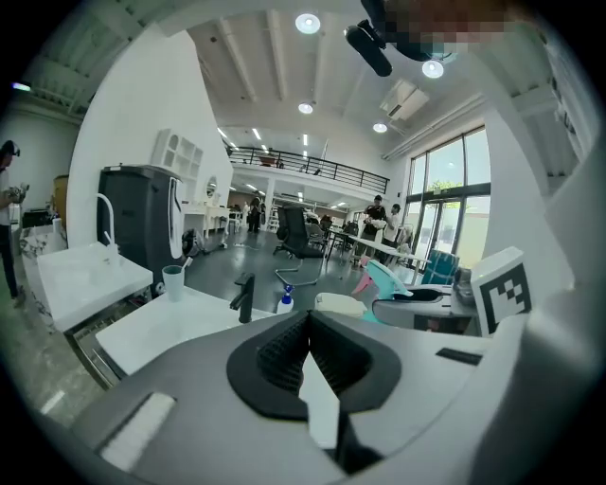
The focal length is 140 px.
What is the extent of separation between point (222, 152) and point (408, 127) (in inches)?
247.28

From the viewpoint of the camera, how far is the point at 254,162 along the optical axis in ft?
18.630

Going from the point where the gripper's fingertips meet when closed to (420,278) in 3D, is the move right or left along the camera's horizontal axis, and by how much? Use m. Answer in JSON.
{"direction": "right", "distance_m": 3.151}

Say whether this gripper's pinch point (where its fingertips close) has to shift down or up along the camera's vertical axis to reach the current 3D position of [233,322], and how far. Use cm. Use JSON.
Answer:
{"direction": "down", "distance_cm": 21.9}

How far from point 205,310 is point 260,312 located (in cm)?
20.1

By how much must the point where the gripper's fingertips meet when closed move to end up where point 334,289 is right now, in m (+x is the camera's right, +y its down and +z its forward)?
(0.405, 0.611, 1.782)

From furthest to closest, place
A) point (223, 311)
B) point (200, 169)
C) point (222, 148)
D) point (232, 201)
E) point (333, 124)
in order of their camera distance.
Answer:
1. point (232, 201)
2. point (333, 124)
3. point (222, 148)
4. point (200, 169)
5. point (223, 311)

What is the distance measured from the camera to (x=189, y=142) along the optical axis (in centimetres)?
179.4

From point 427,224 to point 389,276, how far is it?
531.0 cm

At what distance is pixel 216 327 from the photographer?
0.371 m

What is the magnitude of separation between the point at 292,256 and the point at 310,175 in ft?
12.196

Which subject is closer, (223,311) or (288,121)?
(223,311)

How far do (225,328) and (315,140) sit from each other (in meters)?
7.400

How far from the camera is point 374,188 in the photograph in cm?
567.0

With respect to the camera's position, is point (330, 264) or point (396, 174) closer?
point (330, 264)

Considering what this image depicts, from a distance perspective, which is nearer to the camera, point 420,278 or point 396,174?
point 420,278

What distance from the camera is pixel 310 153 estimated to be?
21.851 feet

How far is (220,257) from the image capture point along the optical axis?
2094mm

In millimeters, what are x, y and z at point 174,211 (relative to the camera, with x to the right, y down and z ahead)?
(-1158, -264, 1003)

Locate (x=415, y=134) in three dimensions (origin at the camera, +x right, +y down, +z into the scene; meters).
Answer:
(3.655, -3.526, 3.366)

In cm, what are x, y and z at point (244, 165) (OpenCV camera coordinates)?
(-246.1, -312.7, 522.6)

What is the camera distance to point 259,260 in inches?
95.37

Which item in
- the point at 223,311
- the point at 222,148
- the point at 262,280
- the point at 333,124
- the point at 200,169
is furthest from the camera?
the point at 333,124

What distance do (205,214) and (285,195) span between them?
4.671m

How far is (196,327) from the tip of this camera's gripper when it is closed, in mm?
464

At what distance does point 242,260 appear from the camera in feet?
7.167

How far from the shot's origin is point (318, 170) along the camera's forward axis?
576.2cm
